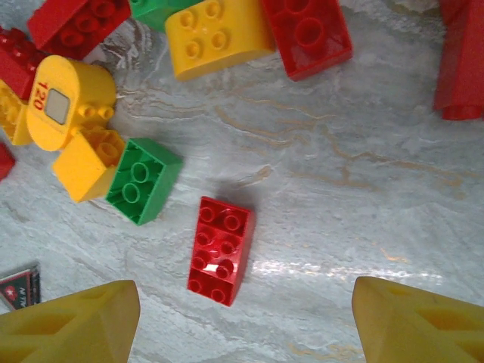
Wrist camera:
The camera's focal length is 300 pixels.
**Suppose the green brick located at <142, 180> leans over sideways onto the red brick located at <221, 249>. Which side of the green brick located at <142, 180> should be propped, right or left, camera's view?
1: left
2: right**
2

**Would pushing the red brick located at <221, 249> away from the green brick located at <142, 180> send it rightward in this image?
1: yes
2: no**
1

